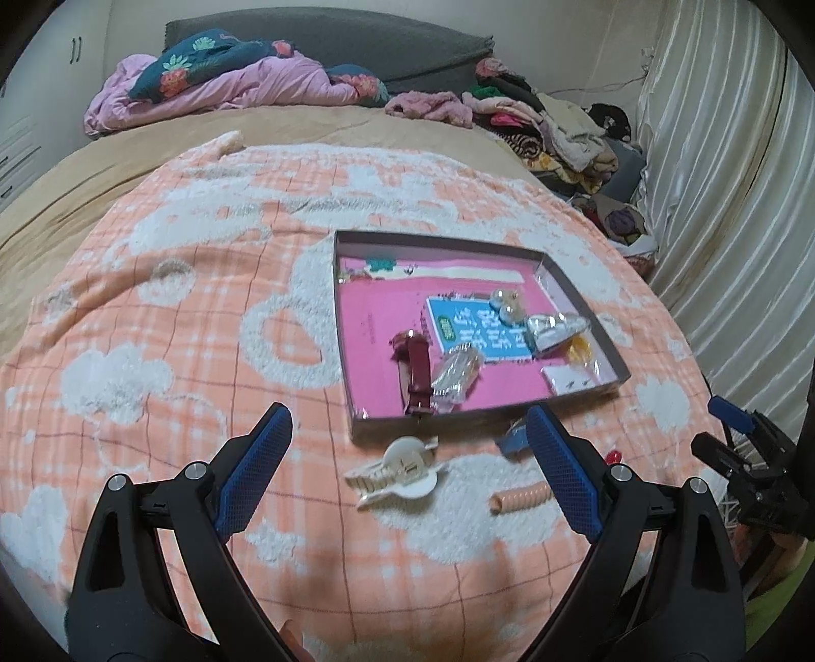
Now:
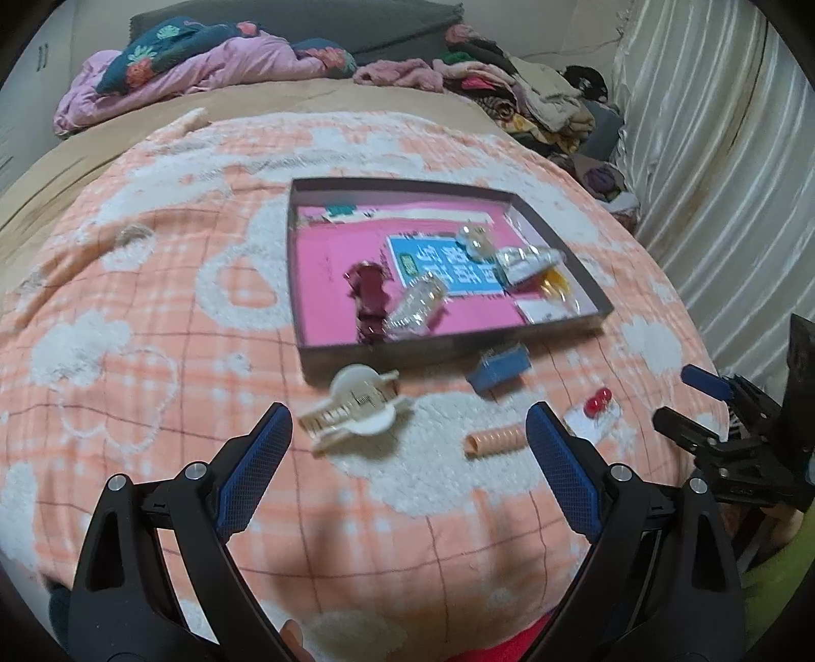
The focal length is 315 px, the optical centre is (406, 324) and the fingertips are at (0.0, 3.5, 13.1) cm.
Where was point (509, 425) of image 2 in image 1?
[529, 484]
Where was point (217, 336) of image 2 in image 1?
[264, 391]
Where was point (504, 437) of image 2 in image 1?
[524, 495]
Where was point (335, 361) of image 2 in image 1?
[382, 426]
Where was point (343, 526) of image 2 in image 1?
[381, 570]
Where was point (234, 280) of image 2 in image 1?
[278, 333]
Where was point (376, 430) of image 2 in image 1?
[420, 494]
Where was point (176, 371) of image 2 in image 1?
[224, 423]
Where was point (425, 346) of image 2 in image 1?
[463, 415]
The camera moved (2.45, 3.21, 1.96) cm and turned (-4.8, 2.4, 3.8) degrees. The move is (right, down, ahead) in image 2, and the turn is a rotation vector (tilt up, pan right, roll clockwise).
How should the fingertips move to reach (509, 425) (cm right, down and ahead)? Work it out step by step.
Match in image 1: (529, 484)
Lens distortion: too large to triangulate
Estimated depth ≈ 22.1 cm
Right of the camera ≈ 7.8 cm
Down from the camera ≈ 7.6 cm
From the fingertips = (right, down, depth) - fingertips = (7.8, 7.6, 22.1) - (0.0, 3.5, 13.1) = (7.8, 4.1, 9.0) cm
Would closing now pinch that exact spot? no
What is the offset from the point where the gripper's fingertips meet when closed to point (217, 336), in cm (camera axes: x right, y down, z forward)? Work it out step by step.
Match in image 1: (264, 391)
Lens distortion: too large to triangulate
Estimated depth ≈ 20.5 cm
Right of the camera ≈ -14.2 cm
Down from the camera ≈ 0.9 cm
From the fingertips = (right, down, depth) - fingertips = (-14.2, 0.9, 20.5) - (0.0, 3.5, 13.1) = (-14.2, -2.6, 7.4) cm
Would closing now pinch that exact spot? no
